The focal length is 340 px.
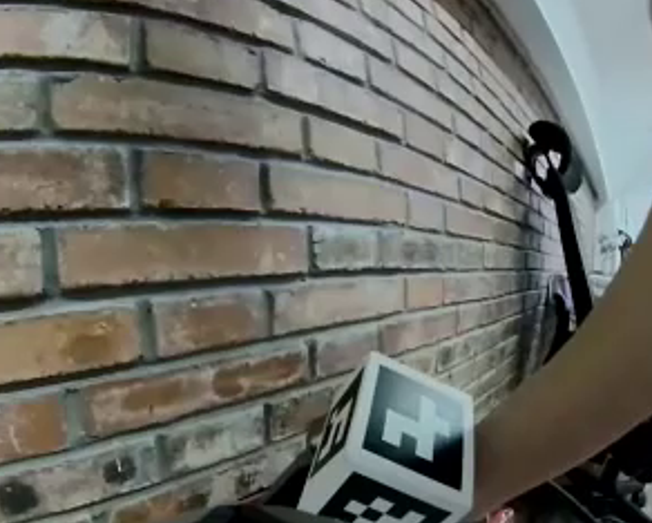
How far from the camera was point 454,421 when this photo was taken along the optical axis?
0.159 metres

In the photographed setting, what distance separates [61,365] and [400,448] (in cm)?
22.6

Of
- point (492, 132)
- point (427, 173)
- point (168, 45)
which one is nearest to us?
point (168, 45)

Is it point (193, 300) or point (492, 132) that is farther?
point (492, 132)

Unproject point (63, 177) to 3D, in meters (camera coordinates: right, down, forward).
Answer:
(-0.176, -0.070, 0.193)

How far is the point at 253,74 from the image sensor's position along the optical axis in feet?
1.040

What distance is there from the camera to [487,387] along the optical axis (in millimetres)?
805

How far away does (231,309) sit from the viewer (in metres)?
0.289

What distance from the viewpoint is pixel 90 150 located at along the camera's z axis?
0.684ft

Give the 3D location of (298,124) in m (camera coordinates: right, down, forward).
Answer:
(-0.024, -0.142, 0.354)

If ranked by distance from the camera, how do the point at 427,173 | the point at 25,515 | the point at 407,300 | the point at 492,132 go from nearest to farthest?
the point at 25,515
the point at 407,300
the point at 427,173
the point at 492,132

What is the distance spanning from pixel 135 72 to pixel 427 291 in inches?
18.64

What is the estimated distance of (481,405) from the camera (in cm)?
78.8

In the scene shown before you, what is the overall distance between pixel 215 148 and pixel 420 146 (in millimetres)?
349

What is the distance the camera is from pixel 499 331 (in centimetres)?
82.4

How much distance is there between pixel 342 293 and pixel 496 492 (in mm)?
265

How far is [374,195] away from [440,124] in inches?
9.81

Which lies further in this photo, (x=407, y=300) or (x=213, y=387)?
(x=407, y=300)

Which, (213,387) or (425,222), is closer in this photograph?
(213,387)

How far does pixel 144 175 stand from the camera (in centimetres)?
23.7

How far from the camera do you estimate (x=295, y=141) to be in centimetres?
35.1

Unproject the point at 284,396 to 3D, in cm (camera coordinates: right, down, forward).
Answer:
(-3.9, 14.0, 33.3)

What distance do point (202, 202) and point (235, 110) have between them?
0.095 m
